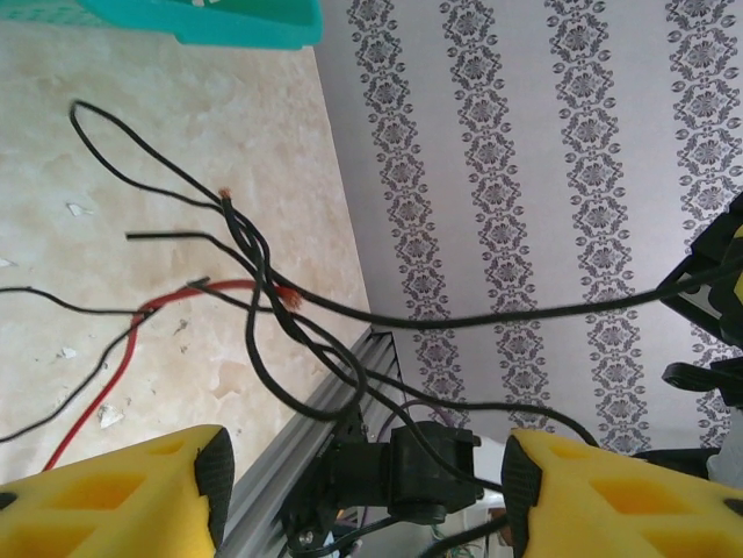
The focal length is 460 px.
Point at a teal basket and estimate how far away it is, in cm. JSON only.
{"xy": [251, 23], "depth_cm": 24.7}
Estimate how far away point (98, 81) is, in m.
0.28
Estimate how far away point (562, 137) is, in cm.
62.8
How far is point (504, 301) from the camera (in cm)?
70.7
